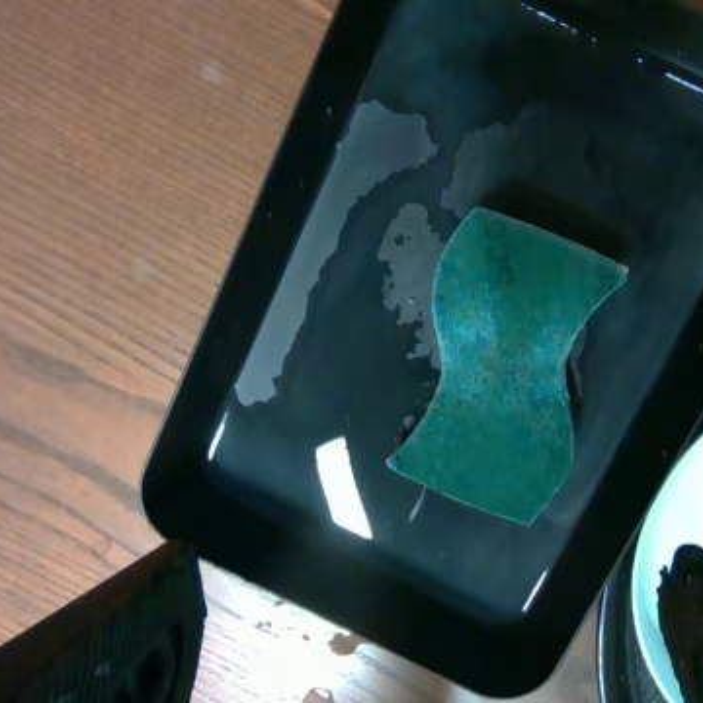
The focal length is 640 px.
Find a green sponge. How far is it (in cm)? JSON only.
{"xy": [526, 284], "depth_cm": 24.3}
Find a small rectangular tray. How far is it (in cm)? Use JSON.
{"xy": [604, 118], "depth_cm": 26.2}
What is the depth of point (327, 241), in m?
0.28
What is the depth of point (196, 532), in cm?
26.7
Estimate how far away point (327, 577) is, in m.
0.28
